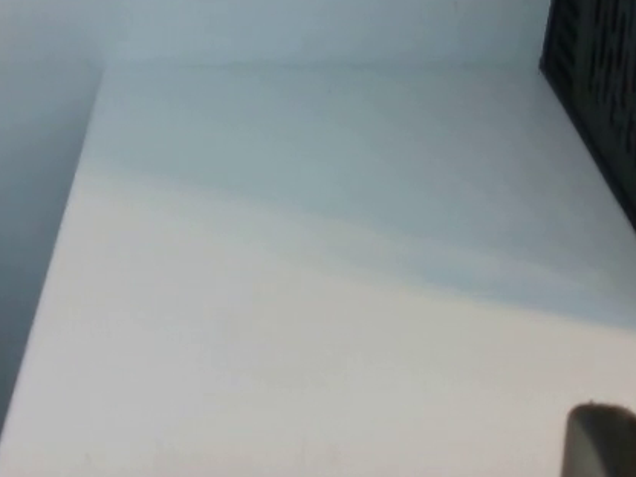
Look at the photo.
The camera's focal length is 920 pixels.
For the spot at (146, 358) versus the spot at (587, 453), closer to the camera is the spot at (587, 453).
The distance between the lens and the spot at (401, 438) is 348 mm.
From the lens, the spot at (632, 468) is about 95 mm away.
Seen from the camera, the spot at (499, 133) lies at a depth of 547 mm.
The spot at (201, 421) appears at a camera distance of 349 mm.
